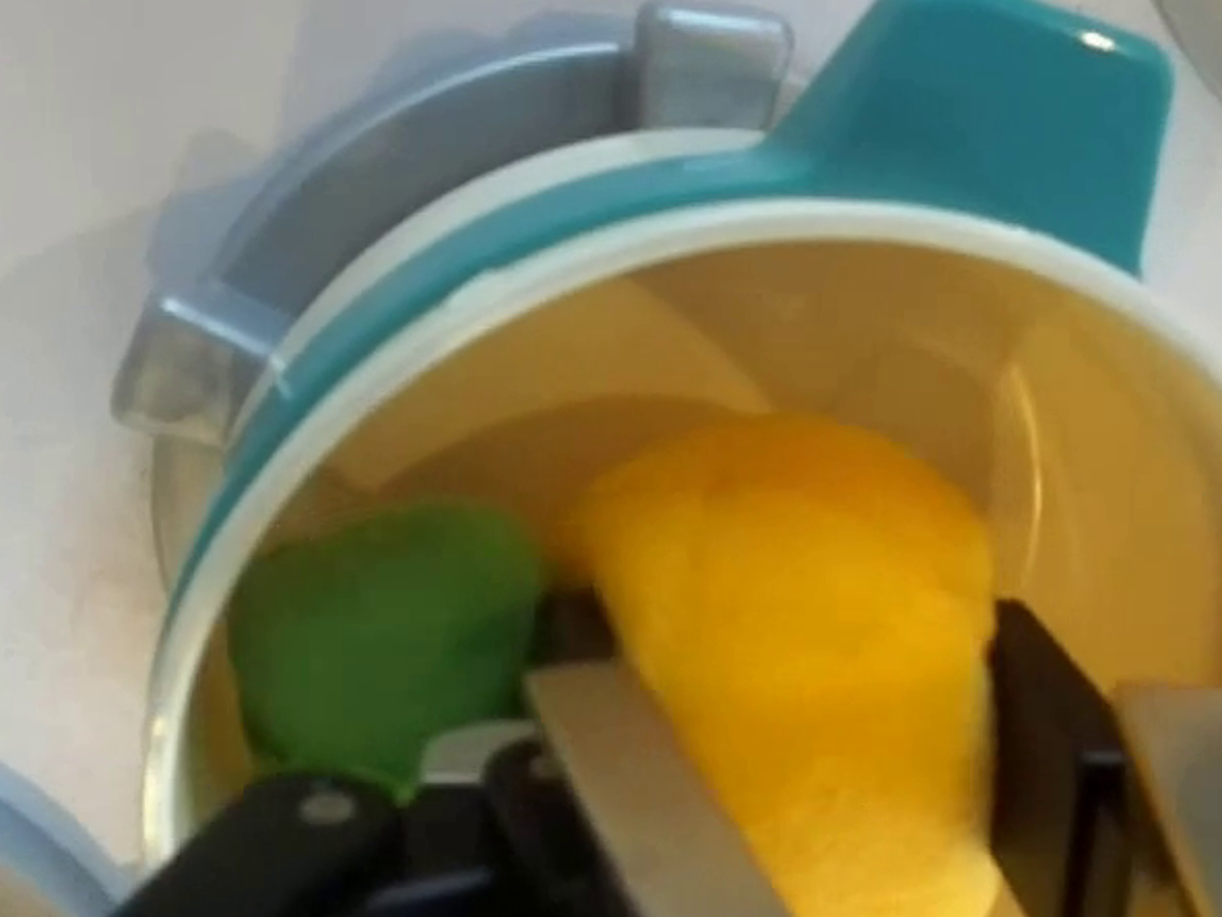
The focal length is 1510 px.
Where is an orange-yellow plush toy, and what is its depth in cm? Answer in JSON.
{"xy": [779, 544], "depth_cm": 15.6}
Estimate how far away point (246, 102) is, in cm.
19.9
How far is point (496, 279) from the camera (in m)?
0.132
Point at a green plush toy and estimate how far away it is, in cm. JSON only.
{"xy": [384, 612], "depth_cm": 15.9}
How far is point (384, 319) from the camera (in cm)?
13.7
